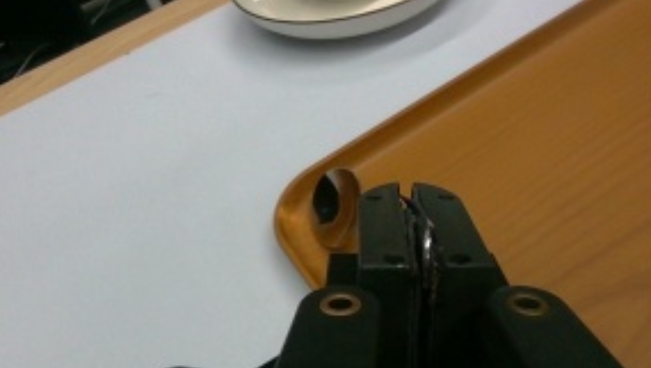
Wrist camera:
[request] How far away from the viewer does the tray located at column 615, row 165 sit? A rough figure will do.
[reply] 22 centimeters
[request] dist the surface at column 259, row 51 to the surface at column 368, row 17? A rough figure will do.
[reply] 10 centimeters
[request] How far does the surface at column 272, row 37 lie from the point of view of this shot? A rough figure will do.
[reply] 38 centimeters
